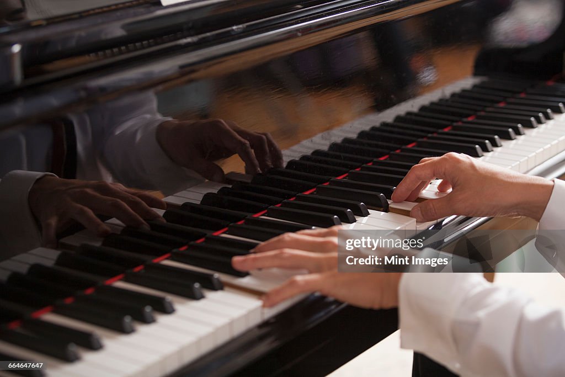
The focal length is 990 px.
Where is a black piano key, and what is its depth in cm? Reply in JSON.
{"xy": [118, 307], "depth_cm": 90.6}
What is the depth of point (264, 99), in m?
1.069
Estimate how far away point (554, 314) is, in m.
0.885
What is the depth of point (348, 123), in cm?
119.7
